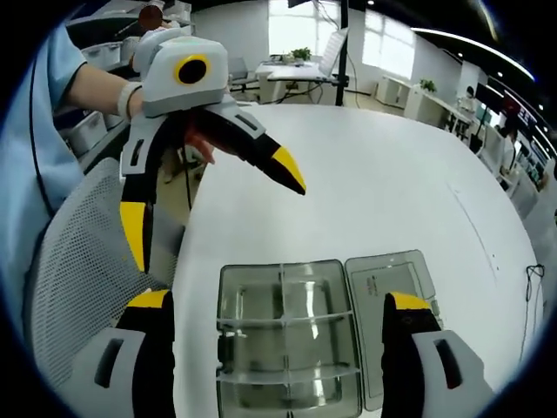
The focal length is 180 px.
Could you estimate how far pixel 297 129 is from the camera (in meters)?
0.448

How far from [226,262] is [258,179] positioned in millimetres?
156

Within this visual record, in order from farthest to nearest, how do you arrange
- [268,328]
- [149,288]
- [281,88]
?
[281,88], [149,288], [268,328]

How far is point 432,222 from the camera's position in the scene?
0.802 feet

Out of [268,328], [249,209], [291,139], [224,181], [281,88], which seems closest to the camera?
[268,328]

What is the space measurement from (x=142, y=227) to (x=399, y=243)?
0.294m

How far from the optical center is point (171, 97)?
0.352 ft

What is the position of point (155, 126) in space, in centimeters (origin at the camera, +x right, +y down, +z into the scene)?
(-10.3, -7.2, 11.5)

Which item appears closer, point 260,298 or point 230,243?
point 260,298

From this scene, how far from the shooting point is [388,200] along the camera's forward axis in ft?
0.913

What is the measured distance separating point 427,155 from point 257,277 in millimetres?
570

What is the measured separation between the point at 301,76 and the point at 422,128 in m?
0.566

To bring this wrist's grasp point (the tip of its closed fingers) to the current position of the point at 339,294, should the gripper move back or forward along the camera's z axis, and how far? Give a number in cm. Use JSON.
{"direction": "forward", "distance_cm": 3.7}

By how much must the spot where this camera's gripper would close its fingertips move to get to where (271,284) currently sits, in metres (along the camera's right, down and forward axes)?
(-0.013, 0.019, 0.071)

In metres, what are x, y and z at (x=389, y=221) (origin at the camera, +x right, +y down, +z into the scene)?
(0.171, 0.014, 0.250)

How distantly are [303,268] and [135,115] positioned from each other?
214mm

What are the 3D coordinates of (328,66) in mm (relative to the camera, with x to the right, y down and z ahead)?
(206, -613, 572)

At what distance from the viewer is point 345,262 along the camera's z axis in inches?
6.68

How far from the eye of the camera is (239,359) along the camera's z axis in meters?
0.140

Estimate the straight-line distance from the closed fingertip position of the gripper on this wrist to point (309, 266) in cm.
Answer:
4.9

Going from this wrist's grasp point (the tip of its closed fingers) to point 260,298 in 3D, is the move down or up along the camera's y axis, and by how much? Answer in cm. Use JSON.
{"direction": "down", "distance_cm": 3.2}

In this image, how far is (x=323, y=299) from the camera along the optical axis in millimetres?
183

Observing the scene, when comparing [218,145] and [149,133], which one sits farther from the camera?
[218,145]

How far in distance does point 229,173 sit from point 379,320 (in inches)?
12.69

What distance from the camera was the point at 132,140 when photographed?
0.105 m

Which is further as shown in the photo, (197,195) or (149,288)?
(197,195)

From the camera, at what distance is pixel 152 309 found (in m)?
0.069
